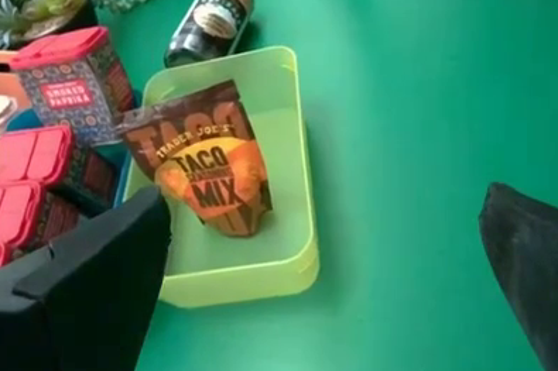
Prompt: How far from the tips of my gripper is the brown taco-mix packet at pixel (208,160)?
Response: That's about 19.7 cm.

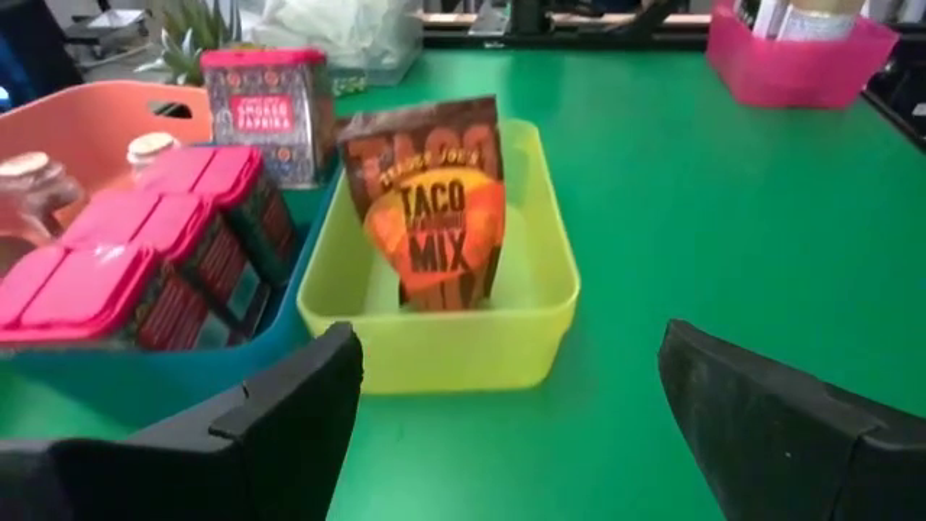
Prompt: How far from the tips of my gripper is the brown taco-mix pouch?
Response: That's about 14.7 cm.

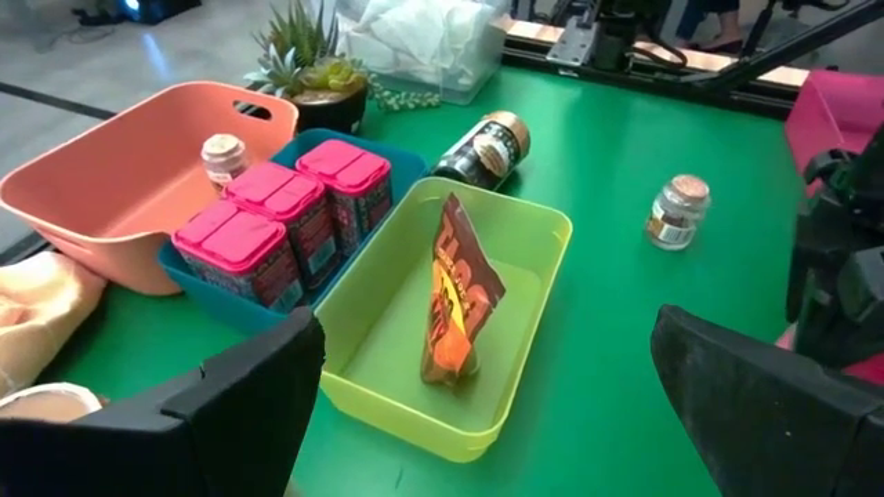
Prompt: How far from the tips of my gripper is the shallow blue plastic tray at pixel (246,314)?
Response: That's about 23.8 cm.

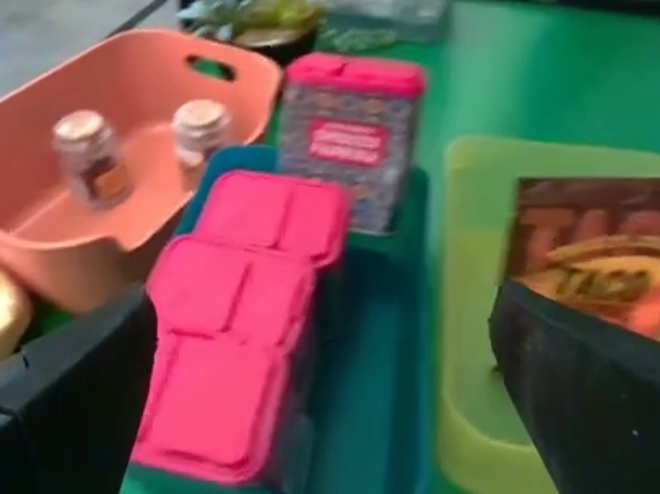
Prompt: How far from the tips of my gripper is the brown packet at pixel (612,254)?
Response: That's about 15.7 cm.

